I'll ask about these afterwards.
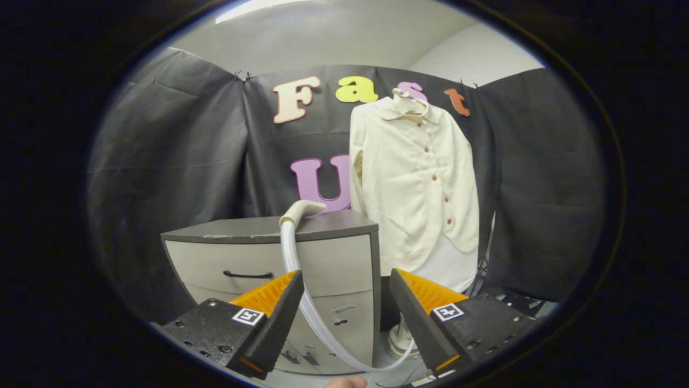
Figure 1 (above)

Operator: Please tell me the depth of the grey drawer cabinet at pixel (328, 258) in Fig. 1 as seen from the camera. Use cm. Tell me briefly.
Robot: Roughly 30.0 centimetres.
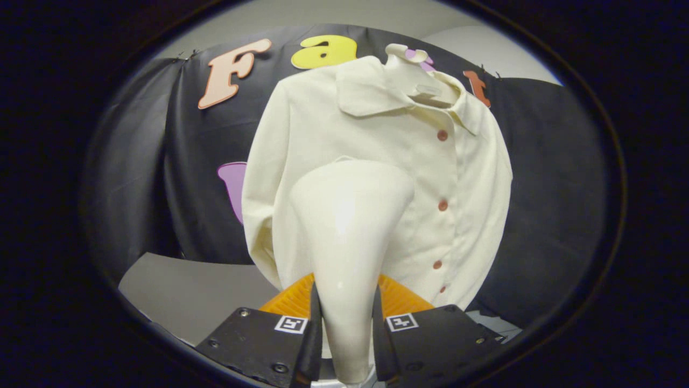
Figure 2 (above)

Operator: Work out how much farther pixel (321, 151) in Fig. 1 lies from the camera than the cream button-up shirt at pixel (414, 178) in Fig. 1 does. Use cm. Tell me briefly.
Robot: Around 32.0 centimetres deeper.
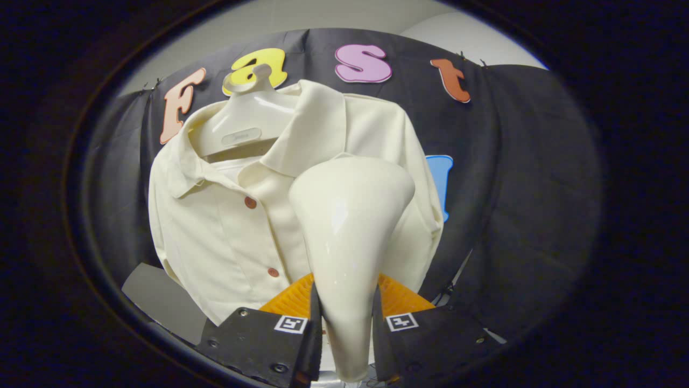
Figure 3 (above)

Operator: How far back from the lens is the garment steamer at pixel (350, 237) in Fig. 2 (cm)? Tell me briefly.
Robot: Roughly 10.2 centimetres from the viewpoint.
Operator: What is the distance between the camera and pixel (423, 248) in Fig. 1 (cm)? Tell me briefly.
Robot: About 45.0 centimetres from the camera.
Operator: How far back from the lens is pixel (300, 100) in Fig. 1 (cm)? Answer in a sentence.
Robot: I'd say 72.8 centimetres.
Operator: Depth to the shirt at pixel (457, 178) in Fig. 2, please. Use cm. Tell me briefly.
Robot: About 20.0 centimetres from the camera.
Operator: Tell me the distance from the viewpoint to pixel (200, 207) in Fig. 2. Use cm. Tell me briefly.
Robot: Around 45.0 centimetres.
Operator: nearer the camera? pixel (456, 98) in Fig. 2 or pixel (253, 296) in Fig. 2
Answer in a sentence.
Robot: Pretty sure it's pixel (456, 98) in Fig. 2.
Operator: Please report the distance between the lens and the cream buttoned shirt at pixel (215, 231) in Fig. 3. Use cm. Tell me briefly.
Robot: Approximately 16.4 centimetres.
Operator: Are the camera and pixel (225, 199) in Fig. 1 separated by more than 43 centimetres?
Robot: Yes.
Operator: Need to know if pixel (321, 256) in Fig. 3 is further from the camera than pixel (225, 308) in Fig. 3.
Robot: No.
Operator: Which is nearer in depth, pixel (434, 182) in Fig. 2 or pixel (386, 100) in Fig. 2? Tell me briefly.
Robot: Looks like pixel (386, 100) in Fig. 2.
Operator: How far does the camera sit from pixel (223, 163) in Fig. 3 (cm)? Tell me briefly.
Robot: Estimated at 14.7 centimetres.
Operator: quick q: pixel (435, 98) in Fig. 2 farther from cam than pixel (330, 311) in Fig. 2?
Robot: Yes.
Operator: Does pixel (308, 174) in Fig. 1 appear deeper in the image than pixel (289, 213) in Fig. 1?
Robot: Yes.
